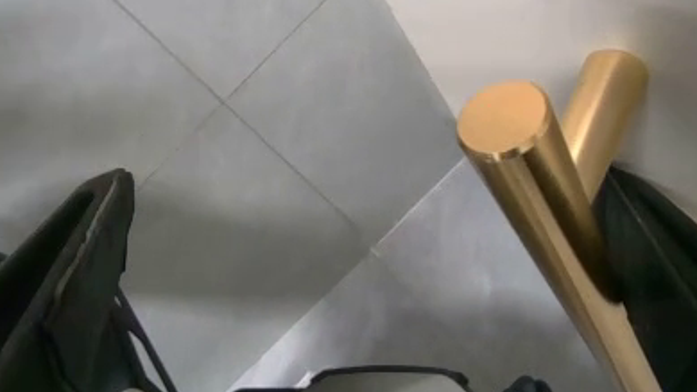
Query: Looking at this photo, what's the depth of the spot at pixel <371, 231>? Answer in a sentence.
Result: From where the picture was taken, the spot at pixel <371, 231> is about 0.887 m away.
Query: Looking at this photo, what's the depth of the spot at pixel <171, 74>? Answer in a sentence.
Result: From where the picture was taken, the spot at pixel <171, 74> is about 0.587 m away.
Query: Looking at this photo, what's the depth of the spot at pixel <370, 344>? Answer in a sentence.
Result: From where the picture was taken, the spot at pixel <370, 344> is about 0.873 m away.
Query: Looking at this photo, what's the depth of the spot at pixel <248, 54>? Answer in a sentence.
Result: From where the picture was taken, the spot at pixel <248, 54> is about 0.611 m away.
